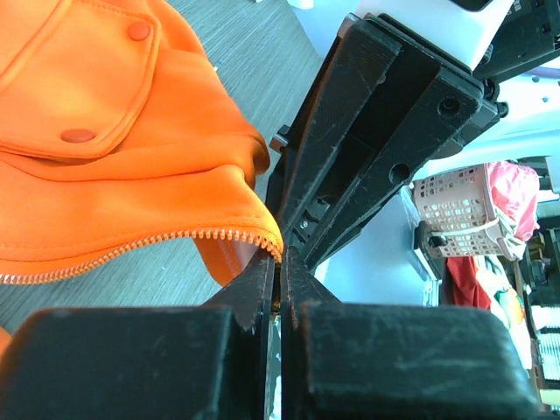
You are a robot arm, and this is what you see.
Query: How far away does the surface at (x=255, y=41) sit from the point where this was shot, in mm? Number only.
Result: 468
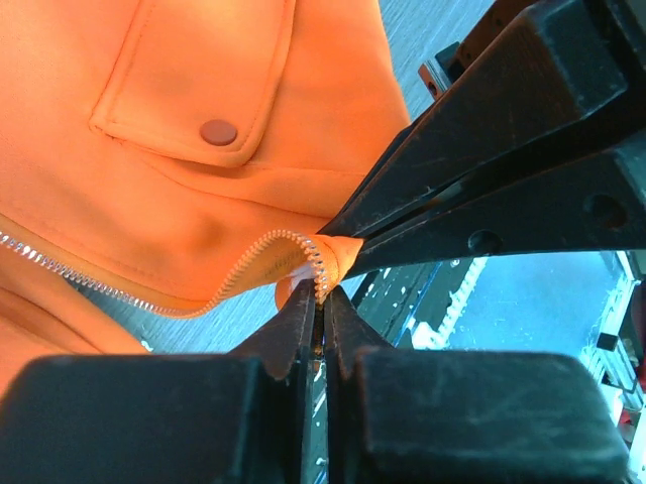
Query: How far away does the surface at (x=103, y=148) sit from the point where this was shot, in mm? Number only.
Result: 163
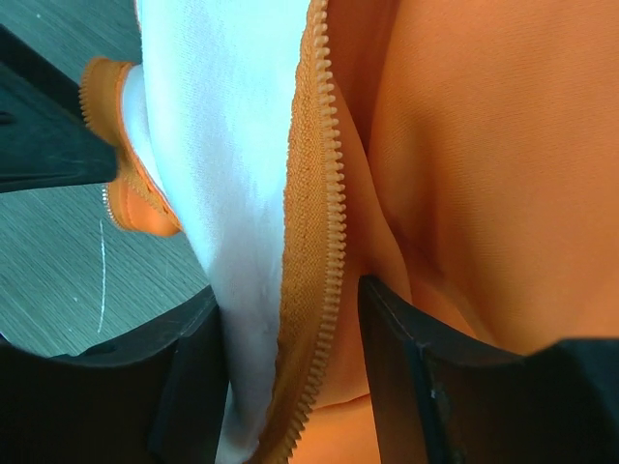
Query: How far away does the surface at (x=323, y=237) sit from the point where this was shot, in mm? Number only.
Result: 100
